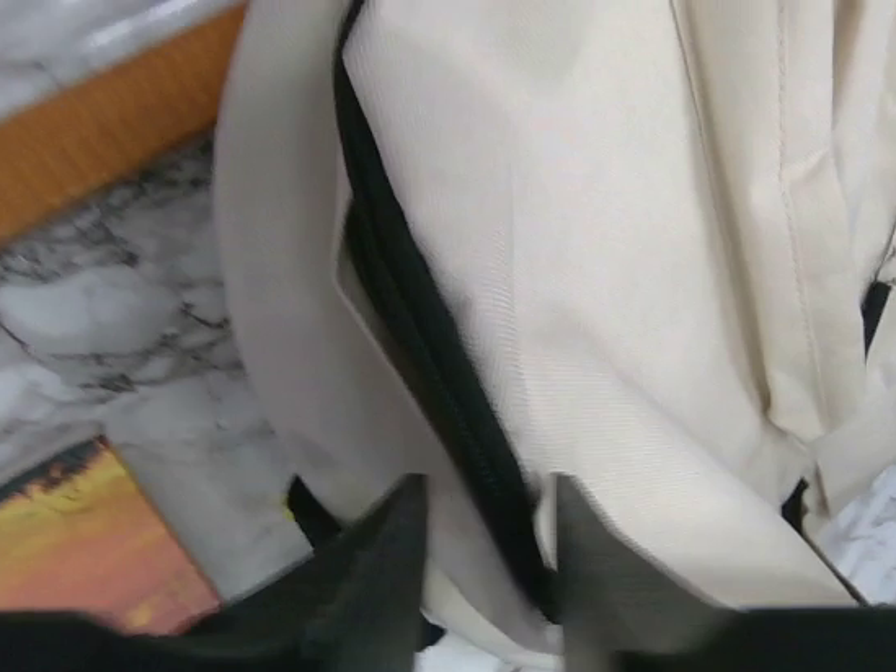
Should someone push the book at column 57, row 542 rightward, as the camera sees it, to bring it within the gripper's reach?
Yes
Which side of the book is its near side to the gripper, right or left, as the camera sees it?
Right
